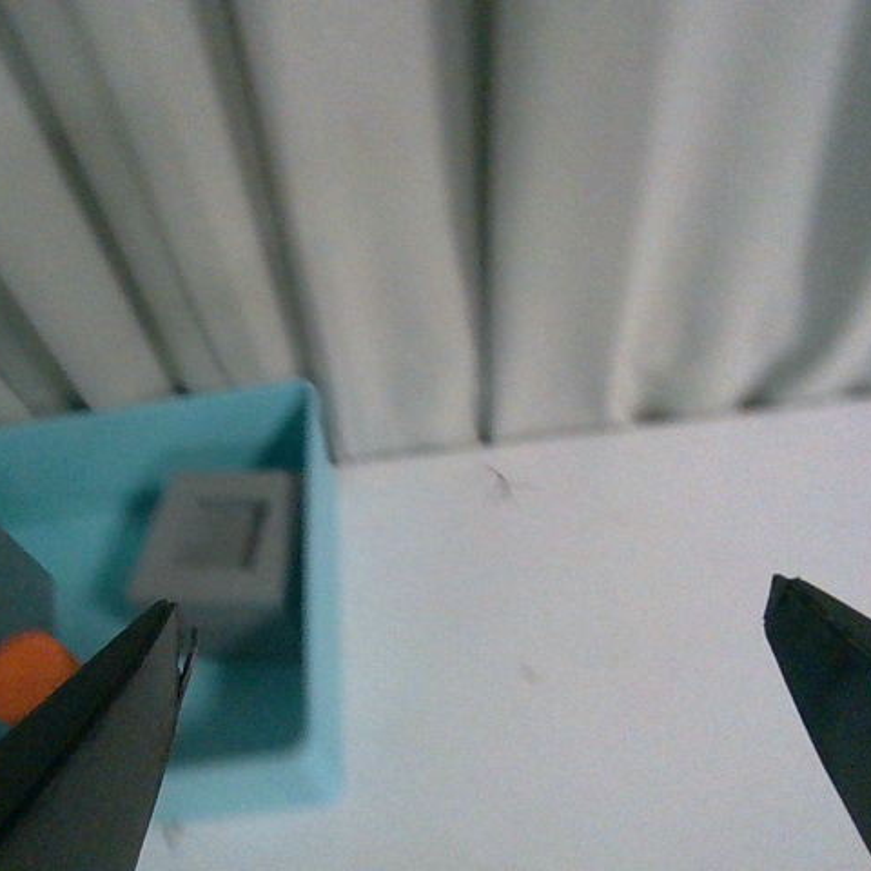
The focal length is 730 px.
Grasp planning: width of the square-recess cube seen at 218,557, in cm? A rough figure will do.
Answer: about 9 cm
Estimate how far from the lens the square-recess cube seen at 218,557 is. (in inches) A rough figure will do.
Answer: about 16 in
